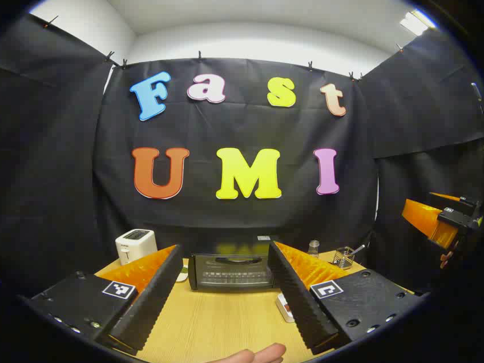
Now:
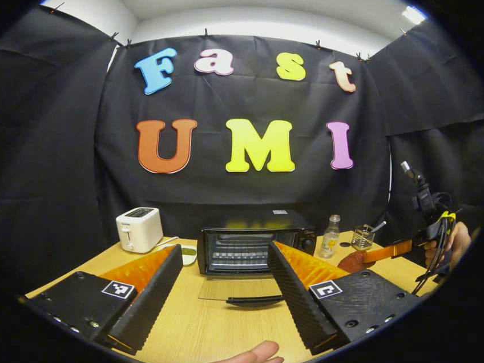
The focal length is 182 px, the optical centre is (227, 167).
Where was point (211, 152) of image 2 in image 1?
[202, 179]
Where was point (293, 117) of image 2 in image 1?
[281, 145]
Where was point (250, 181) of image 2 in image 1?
[239, 207]
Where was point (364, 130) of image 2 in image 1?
[352, 154]
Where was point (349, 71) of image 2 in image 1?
[339, 93]
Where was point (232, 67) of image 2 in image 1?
[223, 94]
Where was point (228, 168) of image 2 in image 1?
[218, 195]
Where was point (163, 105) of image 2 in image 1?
[157, 133]
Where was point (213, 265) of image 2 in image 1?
[203, 283]
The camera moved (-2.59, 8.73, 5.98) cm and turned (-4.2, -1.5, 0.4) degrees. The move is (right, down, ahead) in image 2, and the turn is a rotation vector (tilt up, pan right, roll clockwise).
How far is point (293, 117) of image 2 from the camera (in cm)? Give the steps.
Same point in image 1: (281, 145)
Lens distortion: too large to triangulate
Depth by eye ≈ 87.7 cm
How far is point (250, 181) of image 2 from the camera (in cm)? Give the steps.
Same point in image 1: (239, 207)
Lens distortion: too large to triangulate
Depth by eye ≈ 86.2 cm
